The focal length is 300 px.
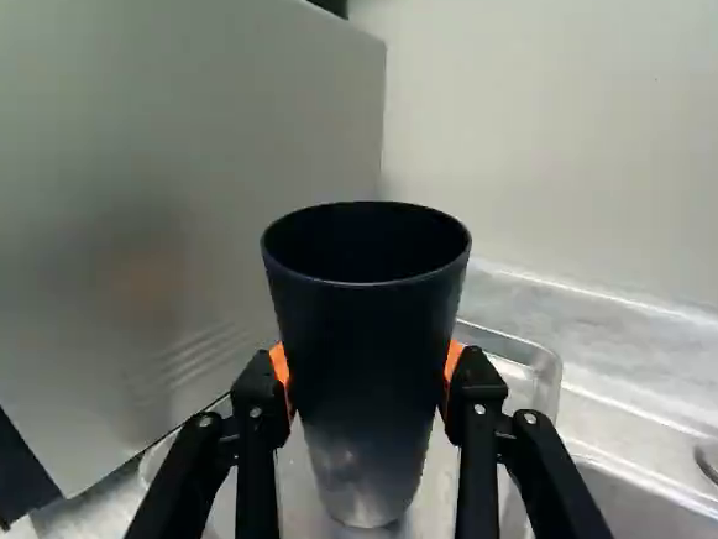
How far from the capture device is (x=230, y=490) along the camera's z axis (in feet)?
0.675

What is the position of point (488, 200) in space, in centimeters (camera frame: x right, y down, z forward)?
(16.0, -8.4, 36.4)

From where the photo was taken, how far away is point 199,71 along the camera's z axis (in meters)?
0.179

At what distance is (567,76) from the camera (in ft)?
0.946

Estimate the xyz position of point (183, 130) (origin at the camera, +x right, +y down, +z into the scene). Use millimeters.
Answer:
(-104, -82, 179)

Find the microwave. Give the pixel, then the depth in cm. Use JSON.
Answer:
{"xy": [181, 160], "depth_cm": 18.2}

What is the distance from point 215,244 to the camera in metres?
0.213

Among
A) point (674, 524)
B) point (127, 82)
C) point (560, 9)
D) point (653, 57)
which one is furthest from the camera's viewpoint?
point (560, 9)

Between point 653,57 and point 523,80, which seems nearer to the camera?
point 653,57

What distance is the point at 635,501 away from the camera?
0.692 ft

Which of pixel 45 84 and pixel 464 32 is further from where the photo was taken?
pixel 464 32

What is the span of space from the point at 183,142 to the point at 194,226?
51 millimetres

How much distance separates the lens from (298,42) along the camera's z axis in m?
0.227

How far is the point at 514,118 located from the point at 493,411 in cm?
32.8

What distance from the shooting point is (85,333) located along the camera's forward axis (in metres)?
0.163

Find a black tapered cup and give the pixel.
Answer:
(360, 325)

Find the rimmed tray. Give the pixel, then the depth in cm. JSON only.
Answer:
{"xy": [549, 372], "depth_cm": 29.7}

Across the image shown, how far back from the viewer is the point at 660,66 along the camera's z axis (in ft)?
0.816

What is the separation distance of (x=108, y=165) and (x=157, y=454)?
193mm

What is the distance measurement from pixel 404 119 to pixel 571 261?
10.59 inches
